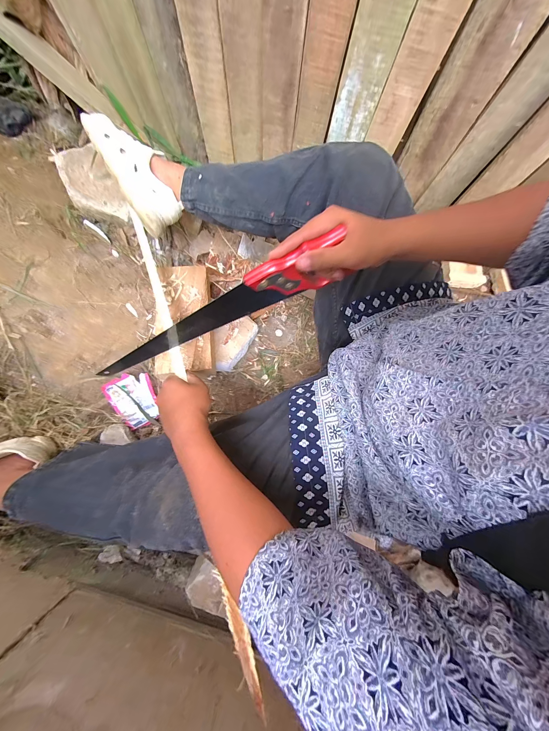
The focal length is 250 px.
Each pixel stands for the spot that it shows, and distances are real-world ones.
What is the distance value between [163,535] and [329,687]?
270mm

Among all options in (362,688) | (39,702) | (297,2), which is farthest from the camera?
(297,2)

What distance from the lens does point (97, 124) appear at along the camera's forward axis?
19.45 inches

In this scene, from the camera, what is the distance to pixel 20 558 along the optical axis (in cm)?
49.0

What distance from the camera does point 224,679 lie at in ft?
1.356

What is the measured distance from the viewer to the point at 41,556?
0.509 metres

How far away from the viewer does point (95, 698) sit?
0.336 metres

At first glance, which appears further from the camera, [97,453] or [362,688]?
[97,453]

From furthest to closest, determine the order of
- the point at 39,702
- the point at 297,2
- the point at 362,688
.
the point at 297,2, the point at 39,702, the point at 362,688

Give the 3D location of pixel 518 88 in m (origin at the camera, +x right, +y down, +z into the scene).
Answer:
(0.458, -0.521, 0.469)

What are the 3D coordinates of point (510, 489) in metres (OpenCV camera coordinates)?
(0.159, 0.084, 0.169)

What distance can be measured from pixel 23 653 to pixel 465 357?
703 mm

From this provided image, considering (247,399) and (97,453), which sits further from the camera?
(247,399)

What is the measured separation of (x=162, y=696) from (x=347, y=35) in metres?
1.121

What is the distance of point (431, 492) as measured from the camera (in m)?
0.215

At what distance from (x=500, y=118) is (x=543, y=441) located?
71.9 cm

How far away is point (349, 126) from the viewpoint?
1.900 feet

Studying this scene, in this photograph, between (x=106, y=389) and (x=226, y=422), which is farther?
(x=106, y=389)

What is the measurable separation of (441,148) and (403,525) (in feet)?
2.587

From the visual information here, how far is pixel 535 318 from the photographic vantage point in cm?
21.5

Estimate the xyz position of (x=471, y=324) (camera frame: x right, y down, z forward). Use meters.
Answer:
(0.213, -0.045, 0.270)

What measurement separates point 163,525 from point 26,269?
70.9 centimetres

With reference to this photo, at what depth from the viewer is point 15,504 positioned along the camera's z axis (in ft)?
1.473
